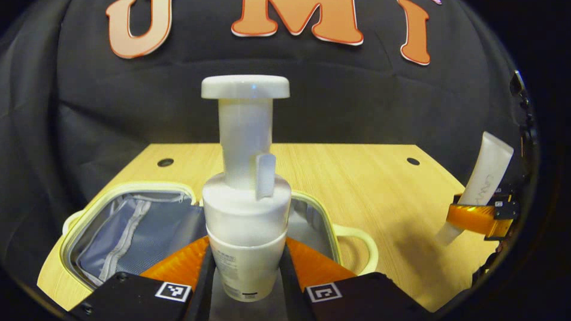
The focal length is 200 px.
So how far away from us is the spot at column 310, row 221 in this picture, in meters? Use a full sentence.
From the viewpoint of this photo, the spot at column 310, row 221 is 0.357 m away.
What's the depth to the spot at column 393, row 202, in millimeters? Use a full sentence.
Looking through the camera, the spot at column 393, row 202 is about 449 mm away.
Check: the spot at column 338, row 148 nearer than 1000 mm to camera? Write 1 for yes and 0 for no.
1
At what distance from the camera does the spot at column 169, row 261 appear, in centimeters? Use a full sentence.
In this image, the depth of the spot at column 169, row 261 is roughly 8.7 cm.
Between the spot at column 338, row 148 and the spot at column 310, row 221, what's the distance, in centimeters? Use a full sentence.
The spot at column 338, row 148 and the spot at column 310, row 221 sit about 42.0 cm from each other.
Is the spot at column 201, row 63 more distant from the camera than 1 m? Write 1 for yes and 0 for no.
0
